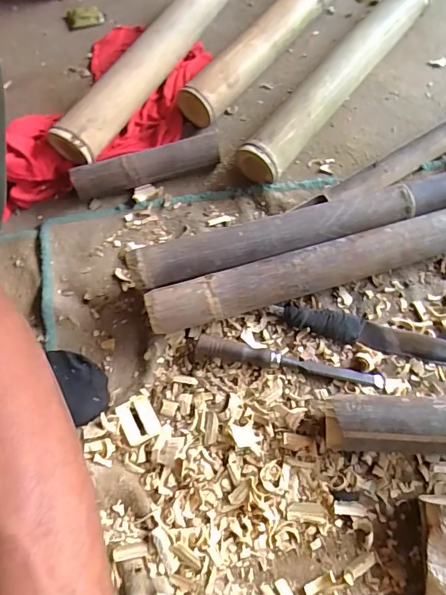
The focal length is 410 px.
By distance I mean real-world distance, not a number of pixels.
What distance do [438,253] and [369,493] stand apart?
32.6 cm

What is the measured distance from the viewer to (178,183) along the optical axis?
2.144ft

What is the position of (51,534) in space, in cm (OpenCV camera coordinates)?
(-8.1, 11.2, 20.4)

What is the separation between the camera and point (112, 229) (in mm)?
629

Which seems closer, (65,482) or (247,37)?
(65,482)

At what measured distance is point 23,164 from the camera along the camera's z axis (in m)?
0.616

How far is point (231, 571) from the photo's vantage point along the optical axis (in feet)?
1.480

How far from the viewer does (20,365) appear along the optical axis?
0.765ft

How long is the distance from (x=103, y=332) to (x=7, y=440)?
36.6cm

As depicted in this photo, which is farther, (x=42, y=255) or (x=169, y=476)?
(x=42, y=255)

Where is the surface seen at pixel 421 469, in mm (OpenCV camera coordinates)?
(235, 203, 475)

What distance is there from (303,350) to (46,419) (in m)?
0.372

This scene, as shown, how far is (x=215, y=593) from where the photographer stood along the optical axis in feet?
1.455

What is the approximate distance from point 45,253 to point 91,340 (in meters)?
0.153

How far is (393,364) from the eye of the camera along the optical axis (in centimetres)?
52.0

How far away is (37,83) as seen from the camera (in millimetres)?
757

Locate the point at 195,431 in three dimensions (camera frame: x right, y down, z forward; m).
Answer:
(-0.033, 0.165, 0.515)

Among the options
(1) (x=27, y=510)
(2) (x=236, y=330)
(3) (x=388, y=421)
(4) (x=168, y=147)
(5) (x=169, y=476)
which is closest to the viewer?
(1) (x=27, y=510)

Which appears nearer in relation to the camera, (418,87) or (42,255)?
(42,255)

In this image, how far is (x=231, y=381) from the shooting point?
533 millimetres

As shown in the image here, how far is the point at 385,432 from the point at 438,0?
839mm

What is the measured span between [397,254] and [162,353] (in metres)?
0.339

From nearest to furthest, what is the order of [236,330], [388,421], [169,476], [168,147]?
[388,421] → [169,476] → [236,330] → [168,147]
